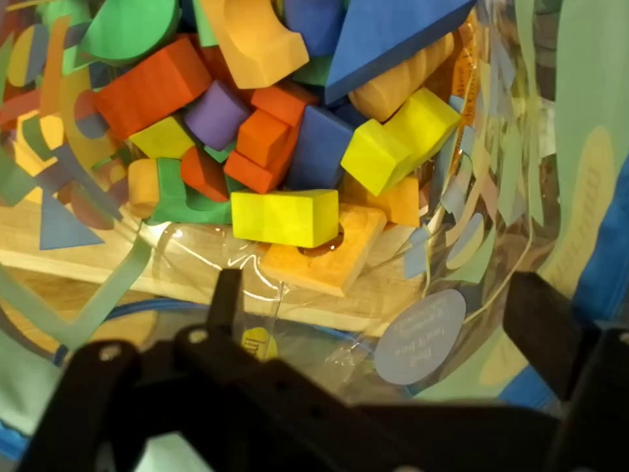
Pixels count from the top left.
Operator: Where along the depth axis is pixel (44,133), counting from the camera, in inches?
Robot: 12.2
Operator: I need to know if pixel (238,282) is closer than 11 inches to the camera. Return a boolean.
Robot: true
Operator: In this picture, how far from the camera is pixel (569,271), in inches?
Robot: 5.7
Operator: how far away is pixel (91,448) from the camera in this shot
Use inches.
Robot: 3.1
